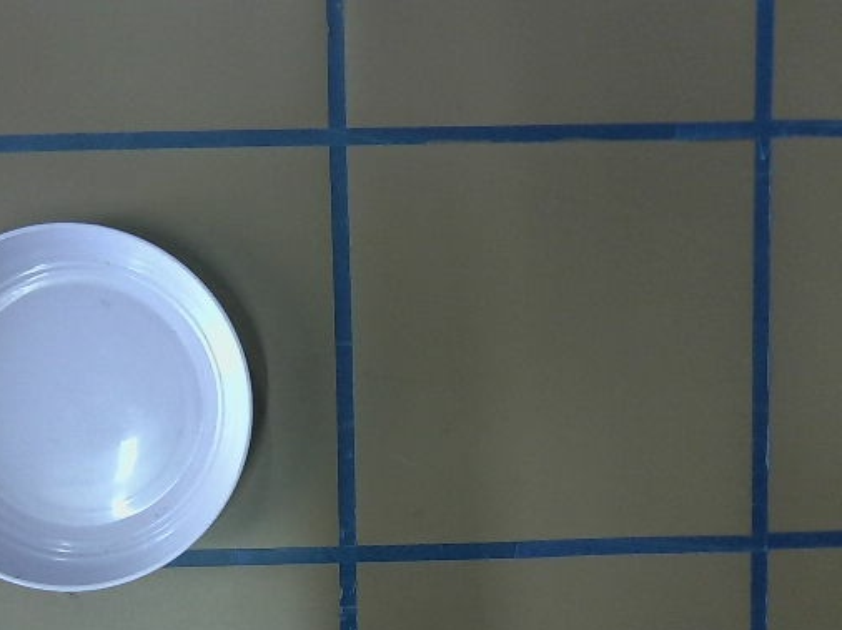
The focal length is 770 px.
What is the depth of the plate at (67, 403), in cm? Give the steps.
Physical span ≈ 19.9 cm
Opposite edges: (66, 223), (66, 590)
Span in the image = 590 - 223 = 367 px
Distance from the camera = focal length × physical span / span in the image = 770 × 19.9 / 367 = 41.8 cm
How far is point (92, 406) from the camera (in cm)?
43.9
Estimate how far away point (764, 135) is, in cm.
43.9
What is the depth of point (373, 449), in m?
0.444
